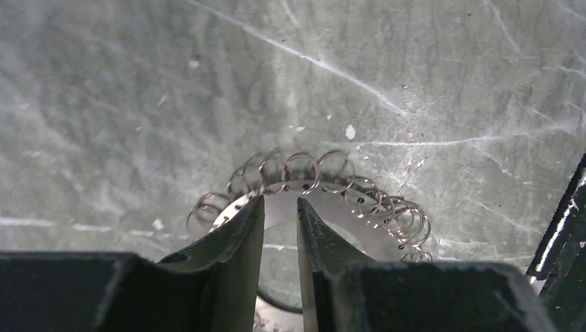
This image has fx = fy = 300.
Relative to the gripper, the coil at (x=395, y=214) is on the right.
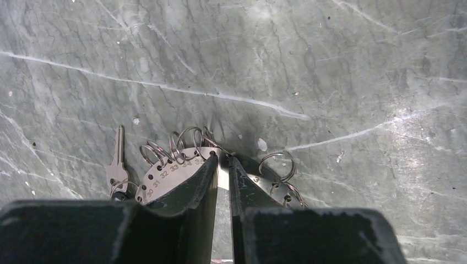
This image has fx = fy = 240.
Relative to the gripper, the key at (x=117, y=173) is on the left.
